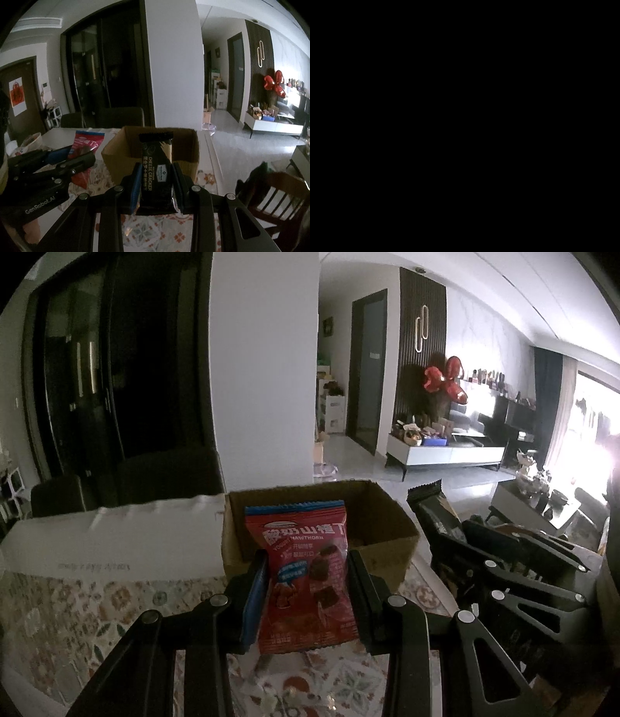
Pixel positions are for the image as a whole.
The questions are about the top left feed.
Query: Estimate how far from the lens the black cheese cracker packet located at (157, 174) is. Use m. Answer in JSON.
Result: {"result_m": 0.108}
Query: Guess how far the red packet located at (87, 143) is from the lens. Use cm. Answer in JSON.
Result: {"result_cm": 13.8}
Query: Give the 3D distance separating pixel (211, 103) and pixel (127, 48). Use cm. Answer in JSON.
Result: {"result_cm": 295.3}
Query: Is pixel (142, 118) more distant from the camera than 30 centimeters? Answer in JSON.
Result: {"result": true}
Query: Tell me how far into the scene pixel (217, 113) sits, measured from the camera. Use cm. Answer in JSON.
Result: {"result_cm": 280.0}
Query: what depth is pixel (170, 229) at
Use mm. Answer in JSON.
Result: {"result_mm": 224}
